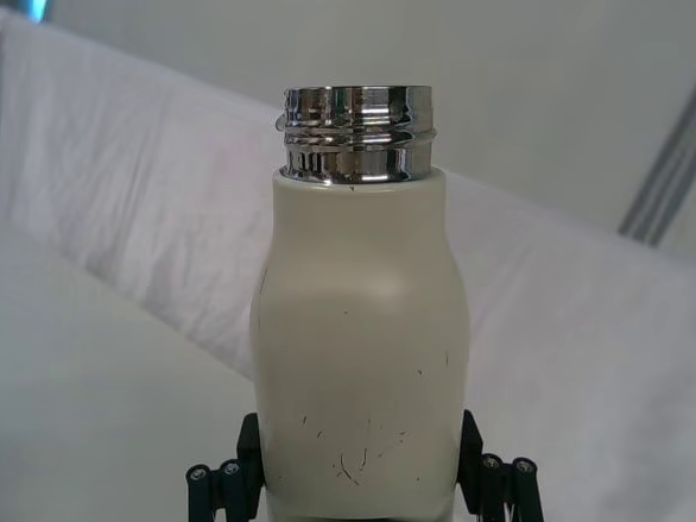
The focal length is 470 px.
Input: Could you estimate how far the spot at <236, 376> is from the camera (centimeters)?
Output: The depth is 55.2 cm.
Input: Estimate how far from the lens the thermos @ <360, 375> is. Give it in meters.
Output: 0.123 m.
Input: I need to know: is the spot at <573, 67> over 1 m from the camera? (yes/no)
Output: No.
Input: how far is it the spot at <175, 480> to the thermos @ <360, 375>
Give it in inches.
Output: Somewhere around 12.6 in.
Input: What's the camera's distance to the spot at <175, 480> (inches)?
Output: Its depth is about 14.5 in.
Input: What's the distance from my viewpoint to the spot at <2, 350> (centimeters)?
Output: Roughly 44.0 cm from the viewpoint.
